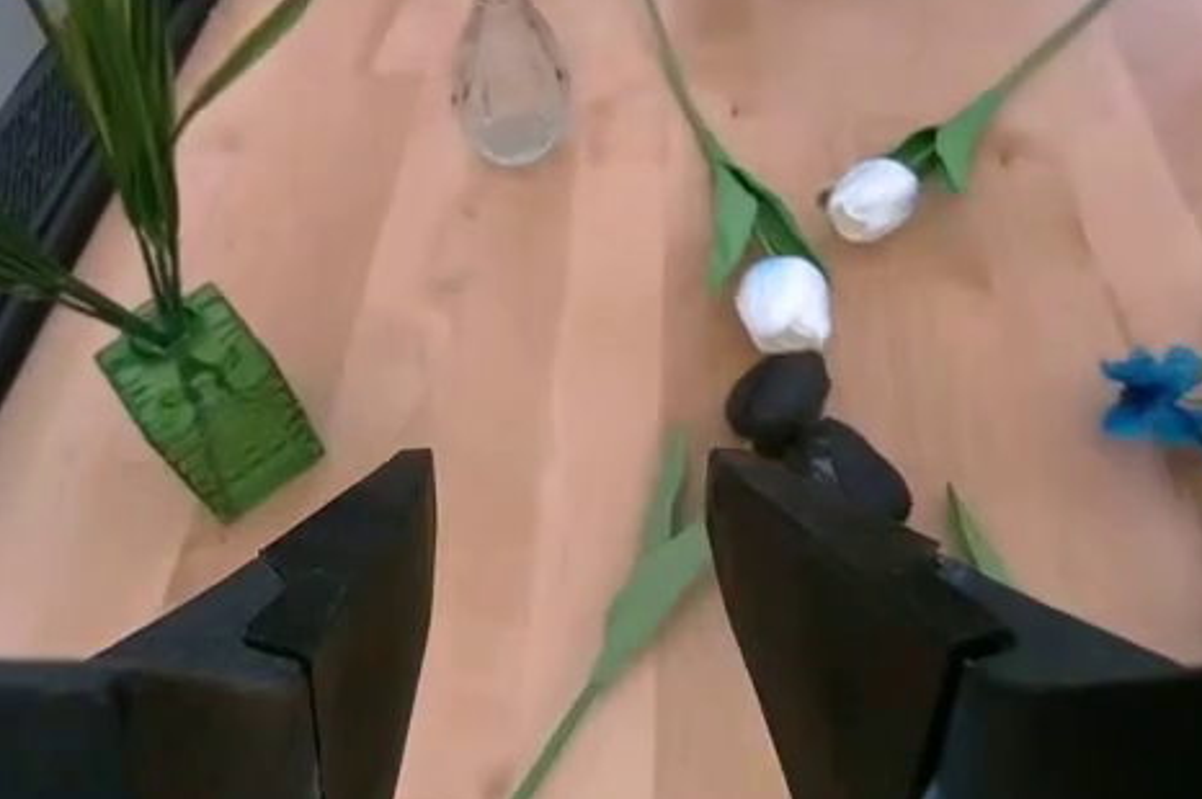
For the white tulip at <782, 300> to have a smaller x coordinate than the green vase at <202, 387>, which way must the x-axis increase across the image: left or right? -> Left.
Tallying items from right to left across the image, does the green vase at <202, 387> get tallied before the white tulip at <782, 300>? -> No.
